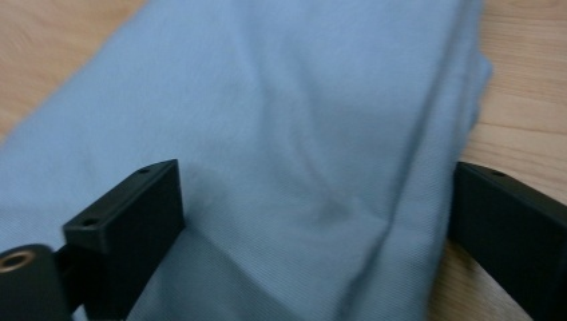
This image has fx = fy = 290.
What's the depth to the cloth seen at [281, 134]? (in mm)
97 mm
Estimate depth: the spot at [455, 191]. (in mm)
82 mm
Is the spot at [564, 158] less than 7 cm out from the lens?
nope
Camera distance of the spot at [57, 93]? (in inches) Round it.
5 in
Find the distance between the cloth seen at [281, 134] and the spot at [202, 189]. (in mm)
31 mm
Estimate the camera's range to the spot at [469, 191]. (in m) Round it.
0.08 m
